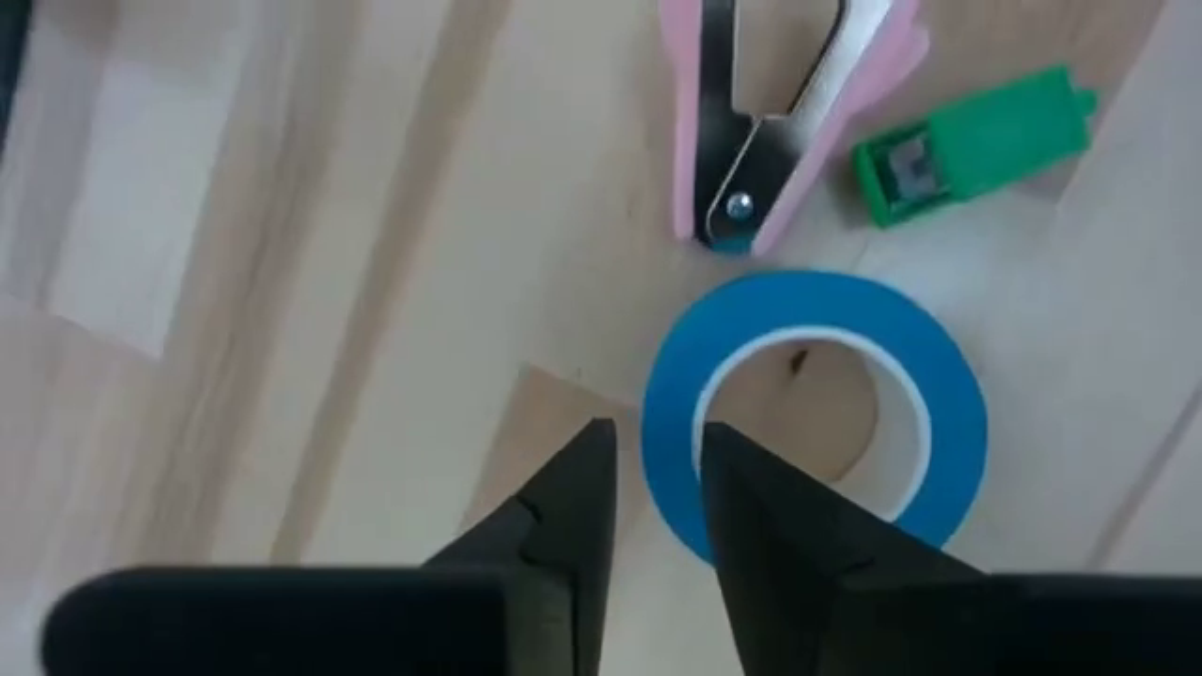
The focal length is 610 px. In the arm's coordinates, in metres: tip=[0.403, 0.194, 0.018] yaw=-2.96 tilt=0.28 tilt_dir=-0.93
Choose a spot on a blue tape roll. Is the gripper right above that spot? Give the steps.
Blue tape roll: pixel (814, 417)
Spot straight below the gripper: (659, 440)
Offset right in the image: about 0.033 m
Offset up in the image: about -0.001 m
Image right, in the arm's axes = (cos(yaw), sin(yaw)) = (cos(-2.96), sin(-2.96)) = (-0.984, -0.181)
Image up, in the arm's axes = (-sin(yaw), cos(yaw)) = (0.181, -0.984)
Move = offset right * image right + offset up * image up = 0.033 * (-0.984, -0.181) + (-0.001) * (0.181, -0.984) = (-0.033, -0.005) m
New position = tip + move = (0.403, 0.194) + (-0.033, -0.005) = (0.370, 0.189) m
Distance to move = sqrt((-0.033)^2 + (-0.005)^2) = 0.033 m
Lined up (within 0.02 m)? 0.033 >= 0.02, so no
